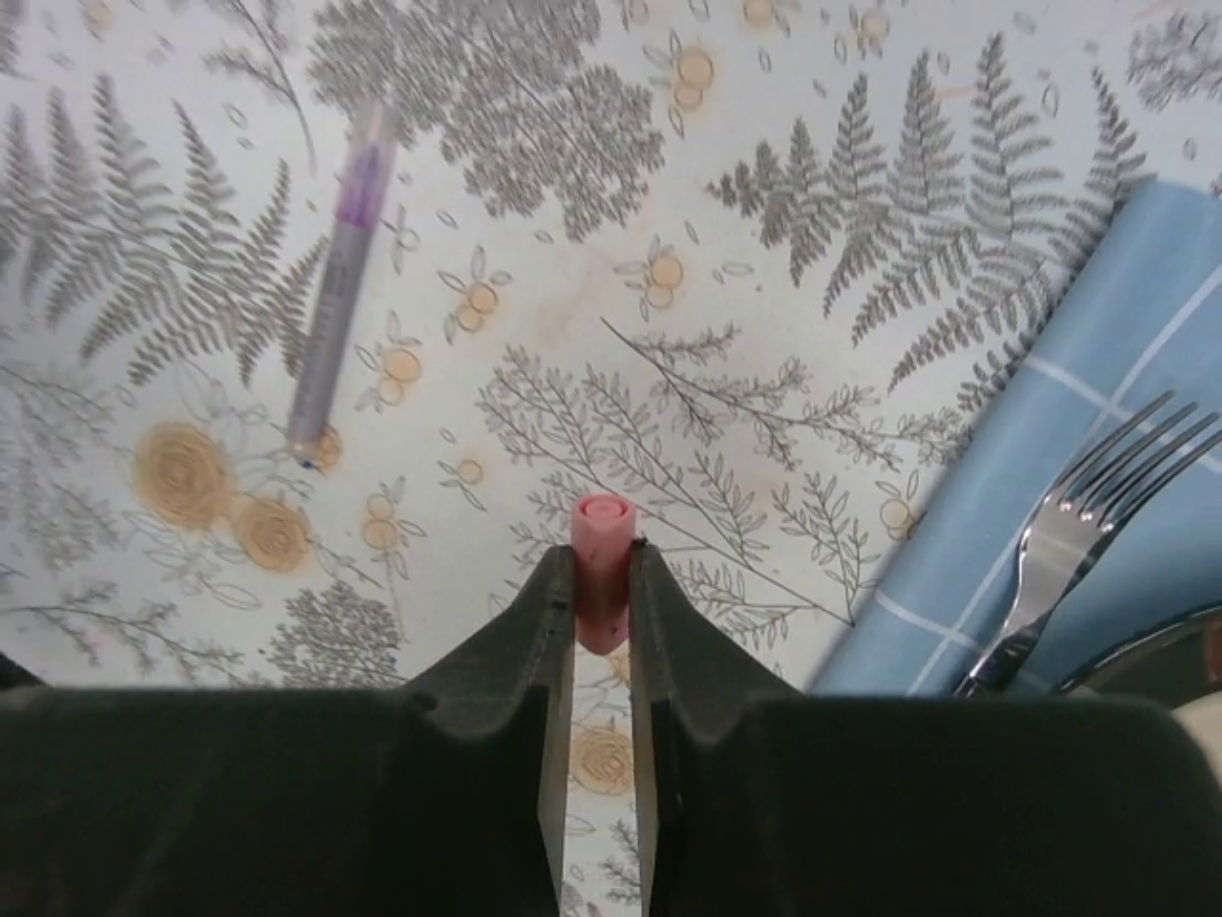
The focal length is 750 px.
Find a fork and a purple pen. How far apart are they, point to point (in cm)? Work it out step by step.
Fork: at (1100, 491), depth ~ 22.0 cm
Purple pen: at (371, 153), depth ~ 24.4 cm
Offset in the image plane ~ 24.9 cm
Depth offset = 24.4 - 22.0 = 2.4 cm
Total distance = sqrt(offset in the image plane**2 + depth offset**2) = sqrt(24.9**2 + 2.4**2) = 25.0 cm
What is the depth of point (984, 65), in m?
0.21
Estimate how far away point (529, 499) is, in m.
0.26
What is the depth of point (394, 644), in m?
0.28
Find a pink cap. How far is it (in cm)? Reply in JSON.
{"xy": [604, 516], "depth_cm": 13.9}
